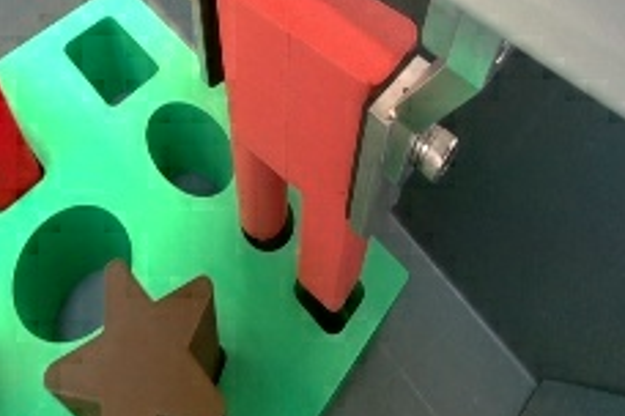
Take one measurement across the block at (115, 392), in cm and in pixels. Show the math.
Real size ≈ 4.5 cm
Endpoints: (60, 399), (212, 382)
Apparent size = √((212 - 60)² + (399 - 382)²) = 153 px
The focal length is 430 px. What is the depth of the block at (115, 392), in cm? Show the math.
Depth = focal length · real size / apparent size = 430 · 4.5 / 153 = 12.6 cm
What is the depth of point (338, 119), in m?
0.118
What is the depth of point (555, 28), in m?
0.065
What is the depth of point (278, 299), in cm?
19.4
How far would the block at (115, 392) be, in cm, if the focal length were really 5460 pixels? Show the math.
Depth = focal length · real size / apparent size = 5460 · 4.5 / 153 = 160.6 cm
